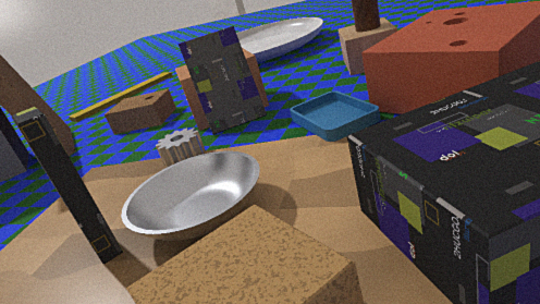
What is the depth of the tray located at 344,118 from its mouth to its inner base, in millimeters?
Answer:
Roughly 8 mm.
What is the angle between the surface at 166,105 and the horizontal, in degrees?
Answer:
Roughly 90°.
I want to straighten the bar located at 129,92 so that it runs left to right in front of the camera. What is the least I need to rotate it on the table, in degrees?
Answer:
Roughly 48°.
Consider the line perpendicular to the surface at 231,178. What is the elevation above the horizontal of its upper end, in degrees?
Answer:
Roughly 50°.
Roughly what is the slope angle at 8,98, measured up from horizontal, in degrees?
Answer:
Roughly 90°.
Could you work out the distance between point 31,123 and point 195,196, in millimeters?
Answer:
Roughly 112 mm.
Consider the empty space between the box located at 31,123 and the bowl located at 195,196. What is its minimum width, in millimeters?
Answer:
Roughly 9 mm.
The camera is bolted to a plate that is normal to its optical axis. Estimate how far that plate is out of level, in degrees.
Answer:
Roughly 64°.
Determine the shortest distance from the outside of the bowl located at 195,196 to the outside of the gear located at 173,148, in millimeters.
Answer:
Roughly 39 mm.
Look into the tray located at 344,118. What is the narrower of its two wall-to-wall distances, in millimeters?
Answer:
Roughly 46 mm.
